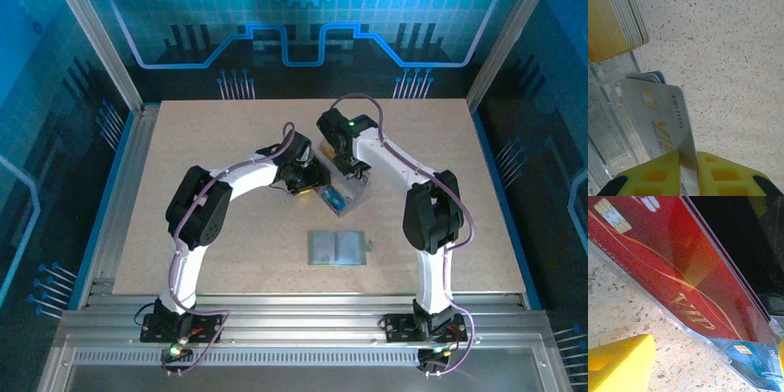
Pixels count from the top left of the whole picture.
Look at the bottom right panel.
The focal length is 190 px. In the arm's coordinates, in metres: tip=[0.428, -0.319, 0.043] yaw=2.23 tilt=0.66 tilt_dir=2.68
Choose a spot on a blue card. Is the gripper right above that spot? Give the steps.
Blue card: pixel (752, 362)
Spot straight below the gripper: (690, 323)
Offset right in the image ≈ 0.033 m
Offset up in the image ≈ -0.028 m
Image right, in the arm's axes = (cos(yaw), sin(yaw)) = (cos(2.23), sin(2.23)) = (-0.612, 0.790)
Image up, in the arm's axes = (-sin(yaw), cos(yaw)) = (-0.790, -0.612)
Move = offset right × image right + offset up × image up = 0.033 × (-0.612, 0.790) + (-0.028) × (-0.790, -0.612) = (0.002, 0.043) m
Target = tip + move = (0.428, -0.319) + (0.002, 0.043) = (0.430, -0.276) m
Distance to move = √(0.002² + 0.043²) = 0.043 m
Lined up (within 0.02 m)? 0.043 ≥ 0.02, so no
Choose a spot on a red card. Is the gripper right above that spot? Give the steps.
Red card: pixel (659, 255)
Spot straight below the gripper: (690, 323)
Offset right in the image ≈ -0.024 m
Offset up in the image ≈ 0.045 m
Image right, in the arm's axes = (cos(yaw), sin(yaw)) = (cos(2.23), sin(2.23)) = (-0.612, 0.790)
Image up, in the arm's axes = (-sin(yaw), cos(yaw)) = (-0.790, -0.612)
Move = offset right × image right + offset up × image up = -0.024 × (-0.612, 0.790) + 0.045 × (-0.790, -0.612) = (-0.021, -0.046) m
Target = tip + move = (0.428, -0.319) + (-0.021, -0.046) = (0.407, -0.365) m
Distance to move = √((-0.021)² + (-0.046)²) = 0.051 m
Lined up (within 0.02 m)? 0.051 ≥ 0.02, so no
